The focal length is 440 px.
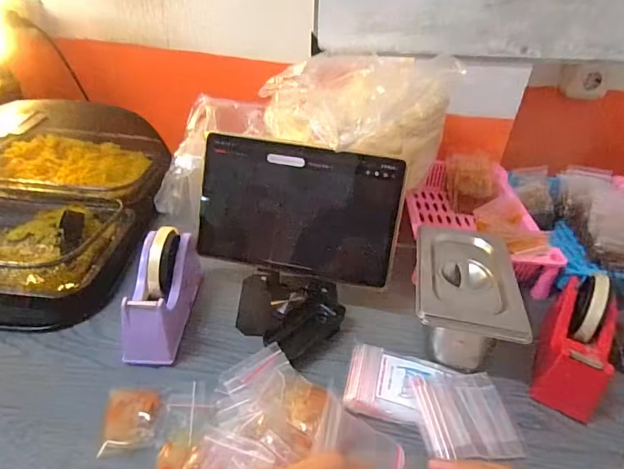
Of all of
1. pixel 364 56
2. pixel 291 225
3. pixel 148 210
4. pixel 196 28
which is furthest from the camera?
pixel 196 28

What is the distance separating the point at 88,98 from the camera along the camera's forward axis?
3.236ft

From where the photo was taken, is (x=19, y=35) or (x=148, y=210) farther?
(x=19, y=35)

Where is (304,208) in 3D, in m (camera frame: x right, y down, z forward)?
(-0.011, -0.034, 0.559)

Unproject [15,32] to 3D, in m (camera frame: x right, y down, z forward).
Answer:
(-0.640, -0.436, 0.900)

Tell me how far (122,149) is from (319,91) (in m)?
0.443

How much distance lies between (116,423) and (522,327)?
16.48 inches

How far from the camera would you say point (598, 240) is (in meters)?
0.716

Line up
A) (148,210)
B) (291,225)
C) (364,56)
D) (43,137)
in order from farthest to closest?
(43,137), (148,210), (364,56), (291,225)

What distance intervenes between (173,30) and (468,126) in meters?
0.682

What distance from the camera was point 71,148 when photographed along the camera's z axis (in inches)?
32.32

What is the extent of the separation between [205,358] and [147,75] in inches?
29.50

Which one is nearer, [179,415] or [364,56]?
[179,415]

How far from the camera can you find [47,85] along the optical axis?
3.077 ft

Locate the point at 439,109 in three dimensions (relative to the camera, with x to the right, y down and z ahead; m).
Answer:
(0.178, -0.176, 0.610)

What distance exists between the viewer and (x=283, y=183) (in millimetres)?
554

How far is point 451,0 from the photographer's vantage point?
0.708 meters

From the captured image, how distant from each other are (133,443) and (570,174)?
845mm

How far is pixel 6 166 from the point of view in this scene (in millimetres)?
743

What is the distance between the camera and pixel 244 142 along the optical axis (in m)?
0.544

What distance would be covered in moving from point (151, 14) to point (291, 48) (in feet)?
1.050

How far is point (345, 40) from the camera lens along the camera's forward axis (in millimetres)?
755

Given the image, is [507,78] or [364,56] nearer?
[364,56]
